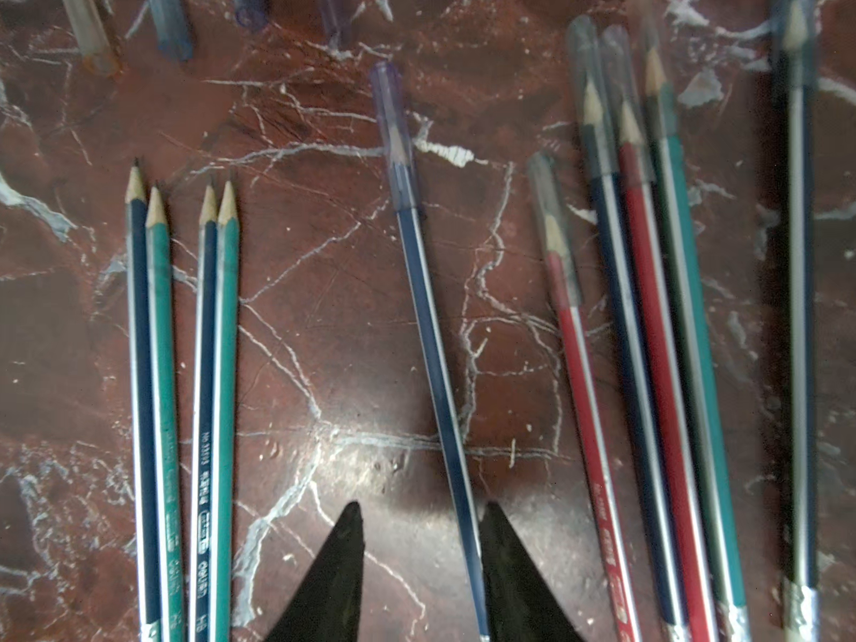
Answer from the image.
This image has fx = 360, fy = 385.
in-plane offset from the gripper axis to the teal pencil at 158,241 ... 10.0 centimeters to the left and 5.0 centimeters up.
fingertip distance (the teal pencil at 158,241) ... 13.2 centimeters.
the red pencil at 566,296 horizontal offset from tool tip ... 4.5 centimeters to the right.
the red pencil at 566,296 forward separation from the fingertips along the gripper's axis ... 4.3 centimeters.
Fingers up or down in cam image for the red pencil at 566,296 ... Up.
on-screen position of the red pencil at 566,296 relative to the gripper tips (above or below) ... Above.
